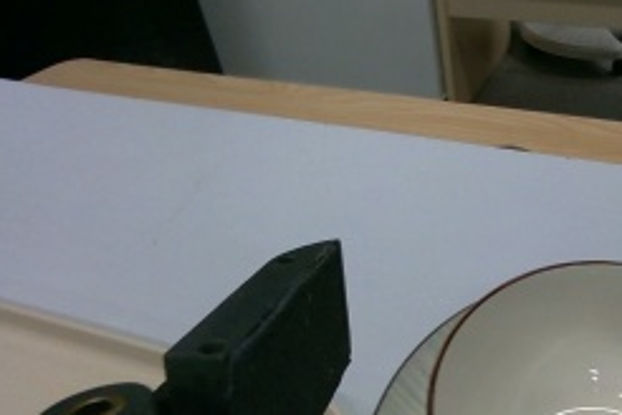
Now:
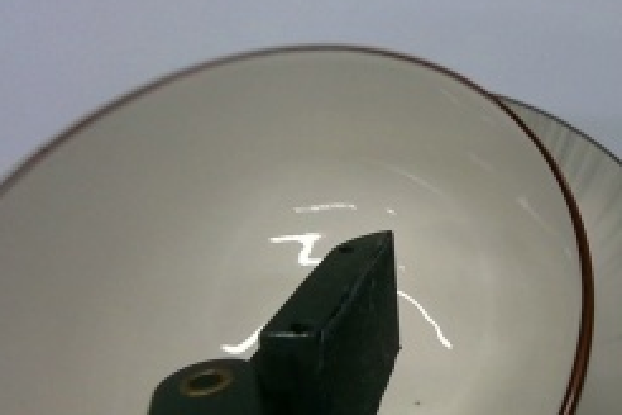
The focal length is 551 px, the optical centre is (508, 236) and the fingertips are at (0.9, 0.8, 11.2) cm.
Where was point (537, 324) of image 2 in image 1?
out of view
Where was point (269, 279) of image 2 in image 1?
[554, 391]
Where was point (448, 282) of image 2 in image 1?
out of view
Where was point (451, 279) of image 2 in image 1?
out of view
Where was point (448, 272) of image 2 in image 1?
out of view
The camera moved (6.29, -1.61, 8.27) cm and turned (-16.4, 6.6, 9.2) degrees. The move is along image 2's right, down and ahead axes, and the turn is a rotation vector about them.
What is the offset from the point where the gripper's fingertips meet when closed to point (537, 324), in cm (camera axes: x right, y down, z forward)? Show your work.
Match in image 1: out of view, so can't triangulate
Depth by eye ≈ 13.2 cm
Right of the camera = (x − centre x) × depth ÷ focal length = (537 − 508) × 13.2 ÷ 551 = 0.7 cm
Down from the camera = (y − centre y) × depth ÷ focal length = (324 − 236) × 13.2 ÷ 551 = 2.1 cm
Offset = (right, down, depth) − fingertips = (0.7, 2.1, 13.2) − (0.9, 0.8, 11.2) = (-0.2, 1.3, 2.0) cm
Is that point where the fingertips would close? no
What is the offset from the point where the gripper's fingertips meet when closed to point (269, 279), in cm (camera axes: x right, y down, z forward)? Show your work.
Match in image 1: (554, 391)
Lens distortion: small
With the camera's turn undone = (554, 391) rotated by (16.4, -6.6, -9.2) degrees = (501, 226)
Shift in x = 501 − 269 = 232 px
Pixels from centre = 501 − 508 = -7 px
Depth = (focal length × move right − pixels from centre × move ahead) ÷ shift = (551 × 6.29 − (-7) × 8.27) ÷ 232 = (3465.79 − (-57.89)) ÷ 232 = 3523.68 ÷ 232 = 15.2 cm
Right of the camera = (x − centre x) × depth ÷ focal length = (269 − 508) × 15.2 ÷ 551 = -6.6 cm
Down from the camera = (y − centre y) × depth ÷ focal length = (279 − 236) × 15.2 ÷ 551 = 1.2 cm
Offset = (right, down, depth) − fingertips = (-6.6, 1.2, 15.2) − (0.9, 0.8, 11.2) = (-7.5, 0.4, 4.0) cm
Is that point where the fingertips would close? no
